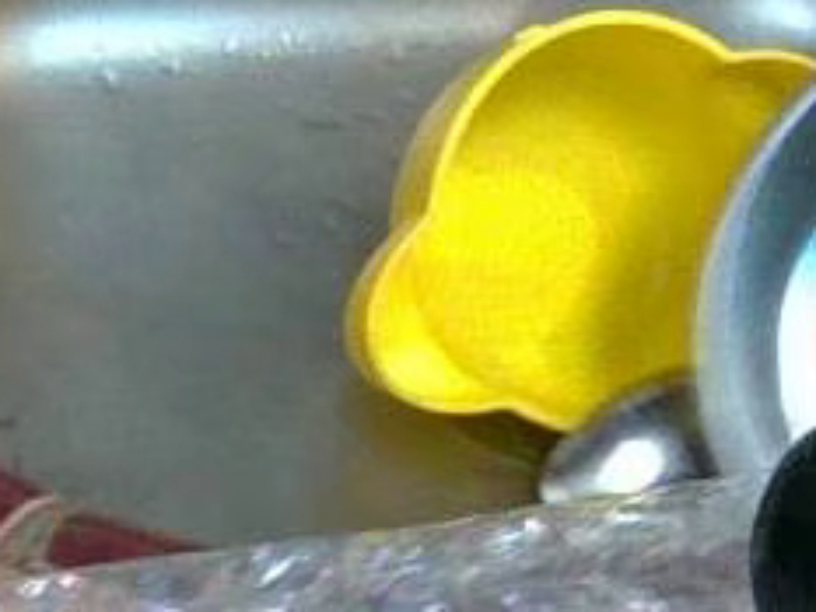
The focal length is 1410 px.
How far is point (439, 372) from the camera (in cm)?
34.2
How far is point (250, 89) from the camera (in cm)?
43.3
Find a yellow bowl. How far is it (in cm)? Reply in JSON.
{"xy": [527, 285], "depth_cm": 36.0}
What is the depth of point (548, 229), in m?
0.366
